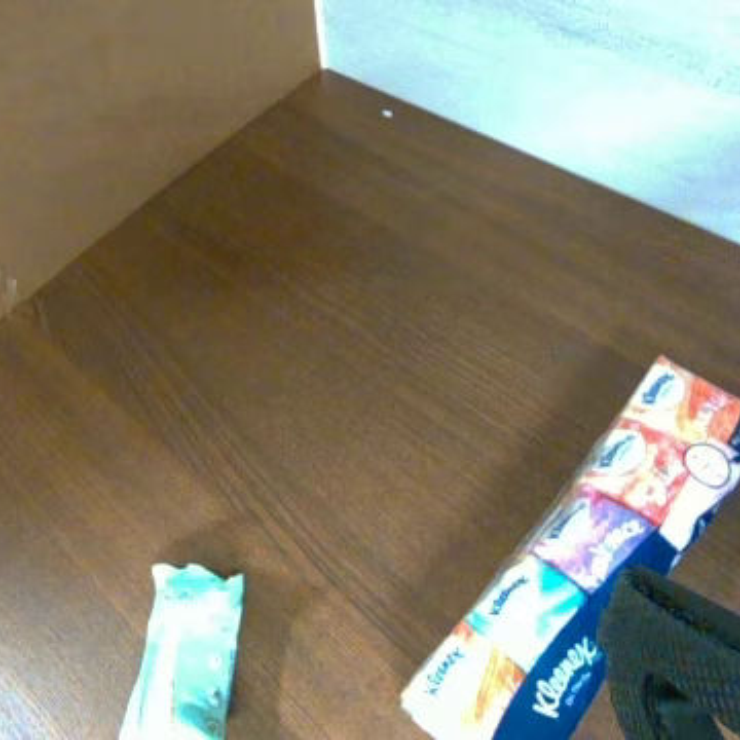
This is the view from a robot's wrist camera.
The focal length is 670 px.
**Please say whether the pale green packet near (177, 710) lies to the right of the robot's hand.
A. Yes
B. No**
B

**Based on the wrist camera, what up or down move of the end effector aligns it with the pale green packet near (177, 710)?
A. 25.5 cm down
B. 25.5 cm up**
A

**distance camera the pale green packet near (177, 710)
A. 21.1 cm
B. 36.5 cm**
B

